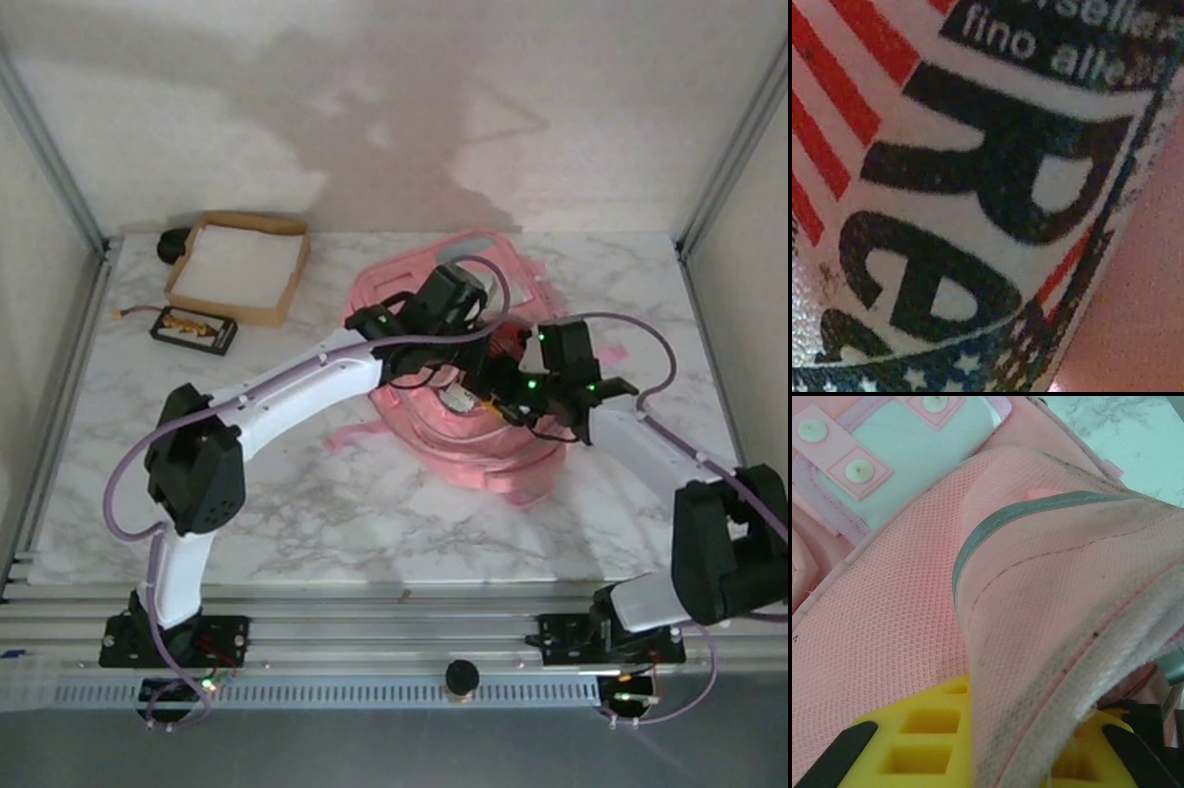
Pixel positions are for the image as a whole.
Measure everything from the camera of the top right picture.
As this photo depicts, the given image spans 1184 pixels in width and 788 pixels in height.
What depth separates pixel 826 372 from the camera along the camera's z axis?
0.08 meters

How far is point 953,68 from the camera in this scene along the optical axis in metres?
0.06

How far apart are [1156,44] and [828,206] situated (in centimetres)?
4.2

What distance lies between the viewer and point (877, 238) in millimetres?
73

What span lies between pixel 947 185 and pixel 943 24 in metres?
0.02

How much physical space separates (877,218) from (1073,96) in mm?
26

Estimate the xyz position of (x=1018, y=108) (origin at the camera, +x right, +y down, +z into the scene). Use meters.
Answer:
(0.003, -0.009, 0.065)

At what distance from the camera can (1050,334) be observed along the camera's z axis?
80mm

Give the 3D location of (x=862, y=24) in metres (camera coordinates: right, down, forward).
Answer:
(-0.014, -0.019, 0.066)

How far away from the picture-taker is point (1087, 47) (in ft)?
0.21

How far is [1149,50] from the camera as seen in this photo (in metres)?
0.07

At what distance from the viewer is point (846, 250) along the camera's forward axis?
0.246ft

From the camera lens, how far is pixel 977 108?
65 mm

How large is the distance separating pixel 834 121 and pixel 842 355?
0.03 metres
